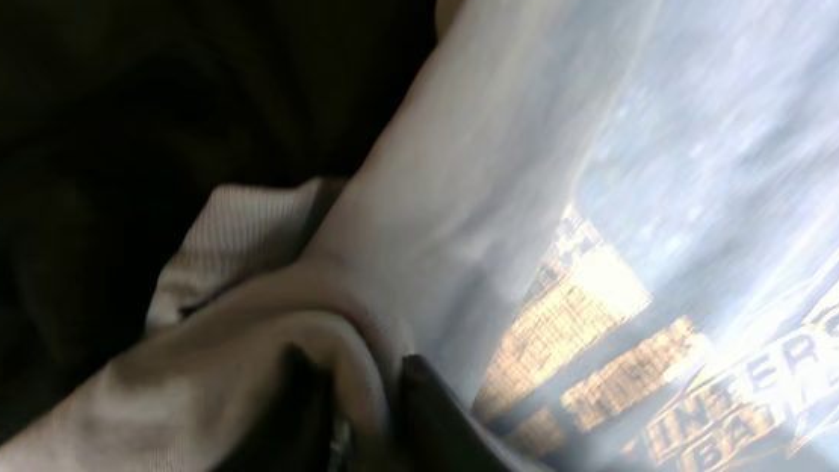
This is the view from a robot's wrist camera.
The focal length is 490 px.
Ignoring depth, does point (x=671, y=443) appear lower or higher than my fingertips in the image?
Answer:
lower
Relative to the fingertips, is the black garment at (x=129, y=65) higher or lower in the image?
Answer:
higher
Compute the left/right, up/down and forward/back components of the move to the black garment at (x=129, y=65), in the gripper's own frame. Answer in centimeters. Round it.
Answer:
left 5; up 5; forward 4
